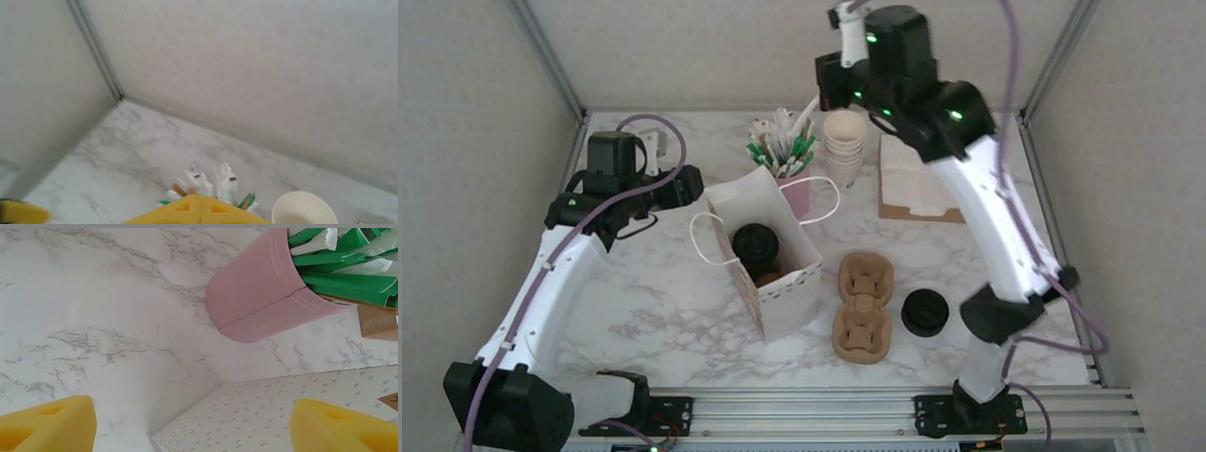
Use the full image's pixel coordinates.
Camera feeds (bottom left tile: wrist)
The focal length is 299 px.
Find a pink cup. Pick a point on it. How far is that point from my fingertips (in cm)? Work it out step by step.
Where the fingertips would meet: pixel (193, 413), depth ~ 9.5 cm
Pink cup: pixel (260, 303), depth ~ 28.1 cm
Forward = object depth - fingertip depth = 28.1 - 9.5 = 18.6 cm
Right of the fingertips ~ 6.6 cm
Down from the fingertips ~ -4.6 cm
Distance = sqrt(forward**2 + right**2 + down**2) = sqrt(18.6**2 + 6.6**2 + (-4.6)**2) = 20.3 cm
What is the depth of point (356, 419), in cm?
7.6
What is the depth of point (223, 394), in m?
0.310
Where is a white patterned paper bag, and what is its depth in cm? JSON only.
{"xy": [267, 425], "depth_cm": 19.0}
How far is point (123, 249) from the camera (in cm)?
35.1
